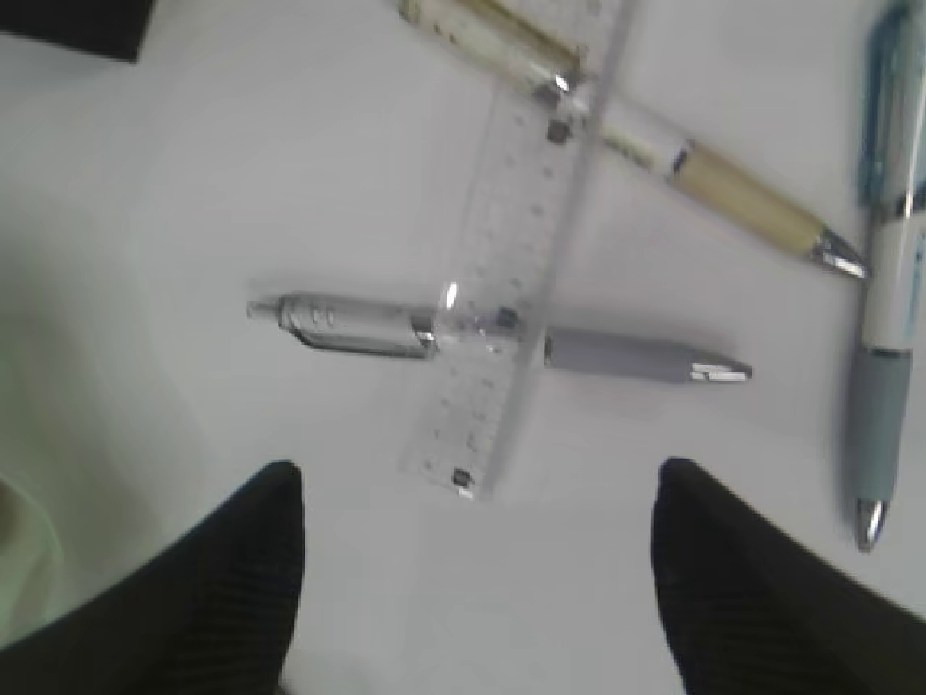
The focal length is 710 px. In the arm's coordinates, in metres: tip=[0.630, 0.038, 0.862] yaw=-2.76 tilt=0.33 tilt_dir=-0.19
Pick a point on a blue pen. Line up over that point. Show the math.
Blue pen: at (886, 332)
Spot straight below the gripper: (561, 373)
Gap right in the picture ≈ 0.081 m
Gap up in the picture ≈ 0.018 m
Picture right, in the arm's axes = (cos(yaw), sin(yaw)) = (cos(-2.76), sin(-2.76)) = (-0.928, -0.372)
Picture up, in the arm's axes = (-sin(yaw), cos(yaw)) = (0.372, -0.928)
Move = gap right × picture right + gap up × picture up = 0.081 × (-0.928, -0.372) + 0.018 × (0.372, -0.928) = (-0.068, -0.047) m
New position = tip + move = (0.630, 0.038) + (-0.068, -0.047) = (0.562, -0.009) m
Distance to move = √((-0.068)² + (-0.047)²) = 0.083 m
Lined up to begin with (within 0.02 m)? 0.083 ≥ 0.02, so no
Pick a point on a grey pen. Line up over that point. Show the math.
Grey pen: at (622, 354)
Spot straight below the gripper: (561, 373)
Gap right in the picture ≈ 0.019 m
Gap up in the picture ≈ 0.009 m
Picture right, in the arm's axes = (cos(yaw), sin(yaw)) = (cos(-2.76), sin(-2.76)) = (-0.928, -0.372)
Picture up, in the arm's axes = (-sin(yaw), cos(yaw)) = (0.372, -0.928)
Move = gap right × picture right + gap up × picture up = 0.019 × (-0.928, -0.372) + 0.009 × (0.372, -0.928) = (-0.014, -0.015) m
New position = tip + move = (0.630, 0.038) + (-0.014, -0.015) = (0.616, 0.023) m
Distance to move = √((-0.014)² + (-0.015)²) = 0.021 m
Lined up to begin with (within 0.02 m)? 0.021 ≥ 0.02, so no
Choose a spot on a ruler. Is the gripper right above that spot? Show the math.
Ruler: at (512, 246)
Spot straight below the gripper: (561, 373)
Gap right in the picture ≈ -0.014 m
Gap up in the picture ≈ 0.037 m
Picture right, in the arm's axes = (cos(yaw), sin(yaw)) = (cos(-2.76), sin(-2.76)) = (-0.928, -0.372)
Picture up, in the arm's axes = (-sin(yaw), cos(yaw)) = (0.372, -0.928)
Move = gap right × picture right + gap up × picture up = -0.014 × (-0.928, -0.372) + 0.037 × (0.372, -0.928) = (0.027, -0.029) m
New position = tip + move = (0.630, 0.038) + (0.027, -0.029) = (0.657, 0.009) m
Distance to move = √(0.027² + (-0.029)²) = 0.040 m
Lined up (within 0.02 m)? 0.040 ≥ 0.02, so no
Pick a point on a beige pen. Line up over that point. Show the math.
Beige pen: at (732, 196)
Spot straight below the gripper: (561, 373)
Gap right in the picture ≈ 0.043 m
Gap up in the picture ≈ 0.052 m
Picture right, in the arm's axes = (cos(yaw), sin(yaw)) = (cos(-2.76), sin(-2.76)) = (-0.928, -0.372)
Picture up, in the arm's axes = (-sin(yaw), cos(yaw)) = (0.372, -0.928)
Move = gap right × picture right + gap up × picture up = 0.043 × (-0.928, -0.372) + 0.052 × (0.372, -0.928) = (-0.021, -0.064) m
New position = tip + move = (0.630, 0.038) + (-0.021, -0.064) = (0.609, -0.026) m
Distance to move = √((-0.021)² + (-0.064)²) = 0.067 m
Lined up to begin with (within 0.02 m)? 0.067 ≥ 0.02, so no
